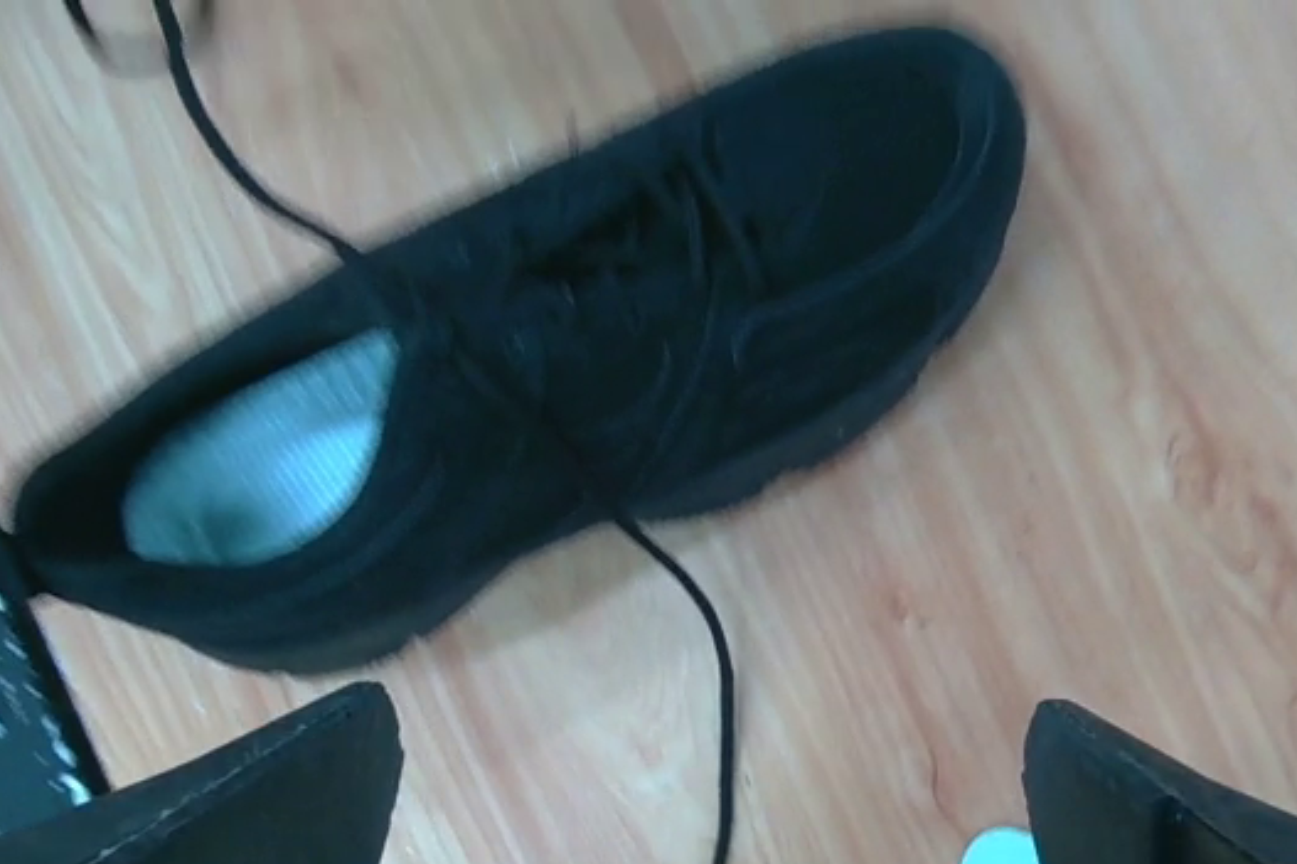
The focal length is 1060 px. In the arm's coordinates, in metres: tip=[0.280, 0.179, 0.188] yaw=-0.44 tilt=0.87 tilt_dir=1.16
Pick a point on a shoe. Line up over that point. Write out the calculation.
Shoe: at (678, 308)
Going straight down, the gripper lands at: (759, 635)
Offset right in the picture ~ -0.016 m
Offset up in the picture ~ 0.083 m
Picture right, in the arm's axes = (cos(yaw), sin(yaw)) = (cos(-0.44), sin(-0.44)) = (0.905, -0.426)
Picture up, in the arm's axes = (-sin(yaw), cos(yaw)) = (0.426, 0.905)
Move = offset right * picture right + offset up * picture up = -0.016 * (0.905, -0.426) + 0.083 * (0.426, 0.905) = (0.021, 0.082) m
Target = tip + move = (0.280, 0.179) + (0.021, 0.082) = (0.301, 0.261) m
Length of the move = sqrt(0.021**2 + 0.082**2) = 0.085 m
Lined up already (within 0.02 m)? 0.085 >= 0.02, so no
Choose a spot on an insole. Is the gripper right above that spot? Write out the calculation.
Insole: at (257, 473)
Going straight down, the gripper lands at: (759, 635)
Offset right in the picture ~ -0.133 m
Offset up in the picture ~ 0.047 m
Picture right, in the arm's axes = (cos(yaw), sin(yaw)) = (cos(-0.44), sin(-0.44)) = (0.905, -0.426)
Picture up, in the arm's axes = (-sin(yaw), cos(yaw)) = (0.426, 0.905)
Move = offset right * picture right + offset up * picture up = -0.133 * (0.905, -0.426) + 0.047 * (0.426, 0.905) = (-0.100, 0.099) m
Target = tip + move = (0.280, 0.179) + (-0.100, 0.099) = (0.180, 0.278) m
Length of the move = sqrt((-0.100)**2 + 0.099**2) = 0.141 m
Lined up (within 0.02 m)? 0.141 >= 0.02, so no
